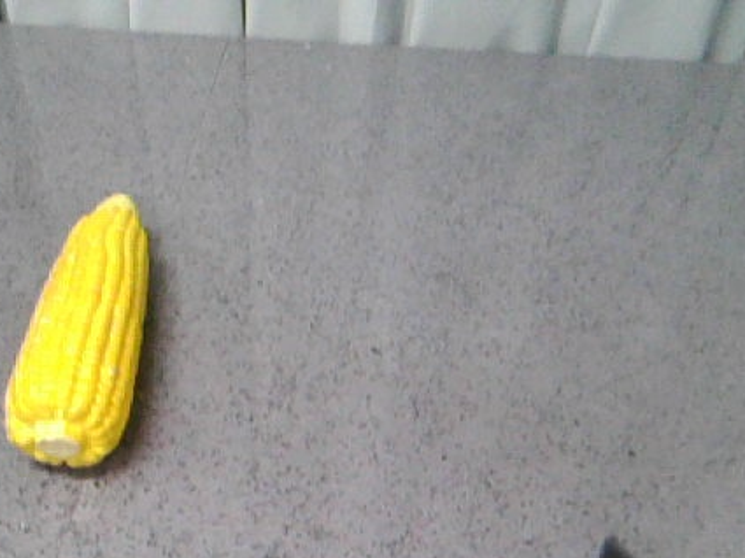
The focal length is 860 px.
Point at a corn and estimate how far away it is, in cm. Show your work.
Pixel: (69, 393)
Endpoints: (32, 318), (140, 340)
Size in pixels = √((140 − 32)² + (340 − 318)²) = 110 px
Physical size ≈ 4.8 cm
Distance from the camera = focal length × physical size ÷ size in pixels = 860 × 4.8 ÷ 110 = 37.5 cm
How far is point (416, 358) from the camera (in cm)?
42.7
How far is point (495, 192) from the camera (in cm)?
53.4
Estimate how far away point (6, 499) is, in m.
0.36
